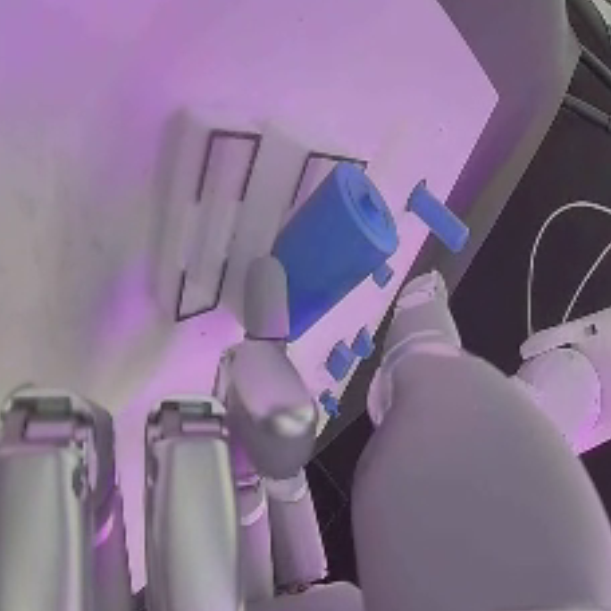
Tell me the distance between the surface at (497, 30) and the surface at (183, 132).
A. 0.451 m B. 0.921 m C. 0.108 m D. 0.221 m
D

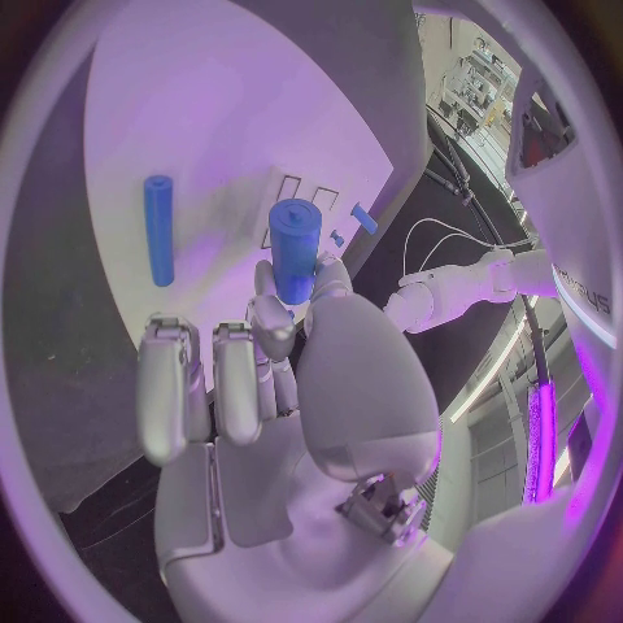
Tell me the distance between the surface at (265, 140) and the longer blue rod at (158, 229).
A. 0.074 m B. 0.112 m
A

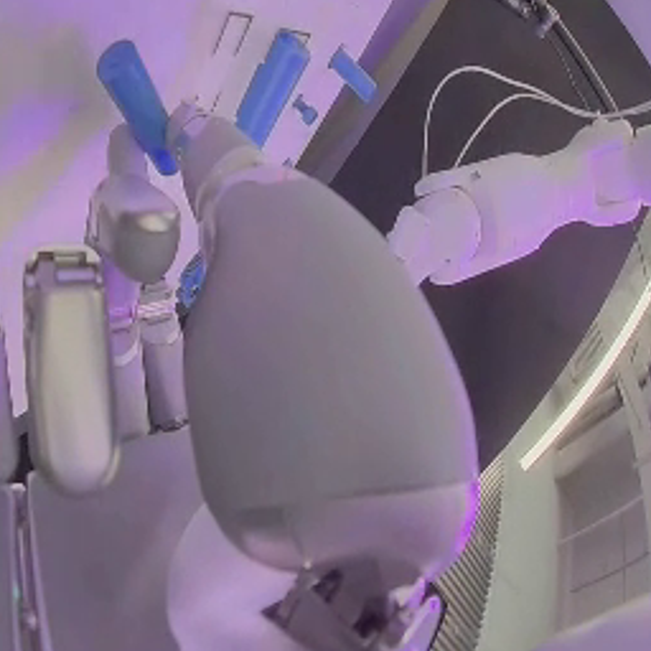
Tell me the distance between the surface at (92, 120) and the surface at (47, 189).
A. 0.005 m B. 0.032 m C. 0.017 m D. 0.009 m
B

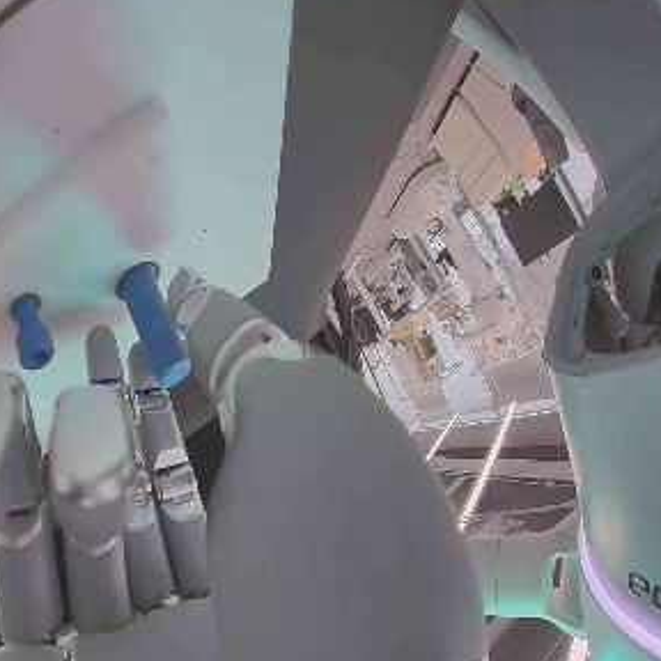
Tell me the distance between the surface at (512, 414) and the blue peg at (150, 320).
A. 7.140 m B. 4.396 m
B

